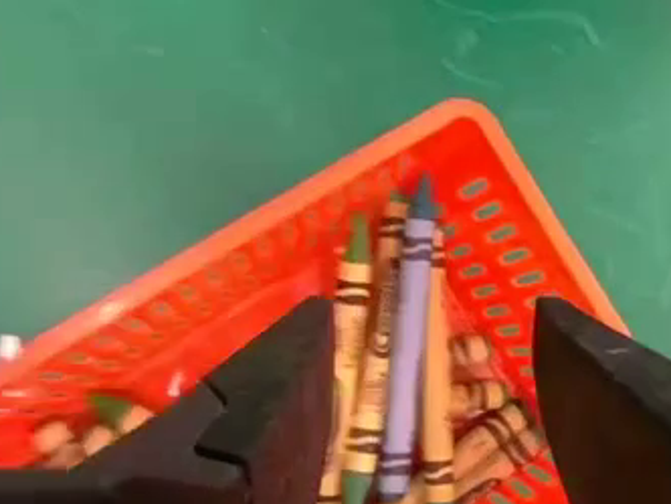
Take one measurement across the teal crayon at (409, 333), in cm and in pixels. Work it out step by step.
Physical size ≈ 9.0 cm
Endpoints: (392, 501), (426, 177)
Size in pixels = √((426 - 392)² + (501 - 177)²) = 326 px
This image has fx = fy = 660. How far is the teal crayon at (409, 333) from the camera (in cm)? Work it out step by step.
Distance = focal length · physical size / size in pixels = 660 · 9.0 / 326 = 18.2 cm
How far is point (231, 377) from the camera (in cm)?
7.5
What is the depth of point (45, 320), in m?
0.19
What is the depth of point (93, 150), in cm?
19.7
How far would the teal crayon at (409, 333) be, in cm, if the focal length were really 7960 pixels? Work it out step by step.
Distance = focal length · physical size / size in pixels = 7960 · 9.0 / 326 = 219.8 cm
